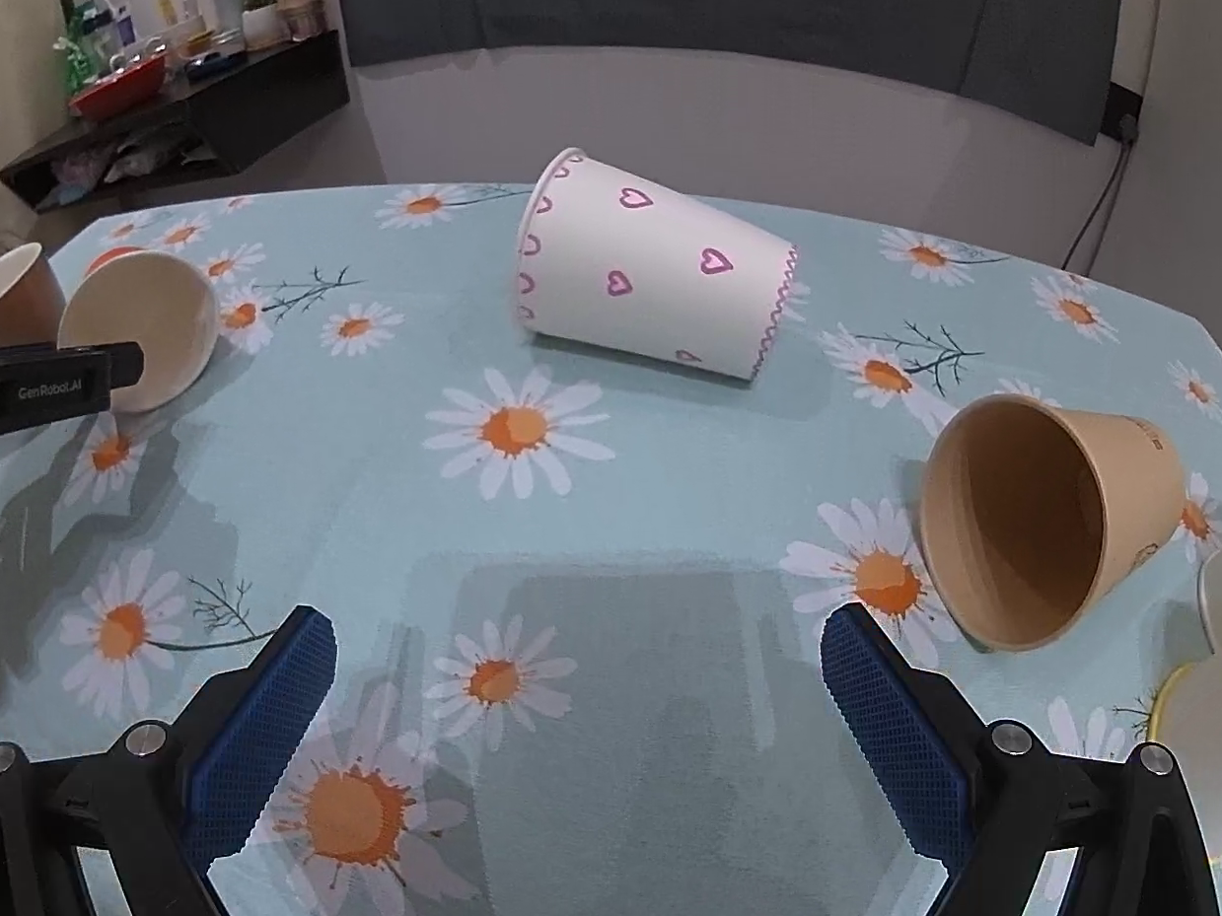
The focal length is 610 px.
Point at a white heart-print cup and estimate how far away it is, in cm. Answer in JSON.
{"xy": [650, 277], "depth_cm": 19.2}
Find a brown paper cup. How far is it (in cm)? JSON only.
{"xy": [1056, 515], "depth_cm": 15.4}
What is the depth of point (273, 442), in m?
0.212
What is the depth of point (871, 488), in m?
0.186
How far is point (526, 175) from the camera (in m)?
0.883
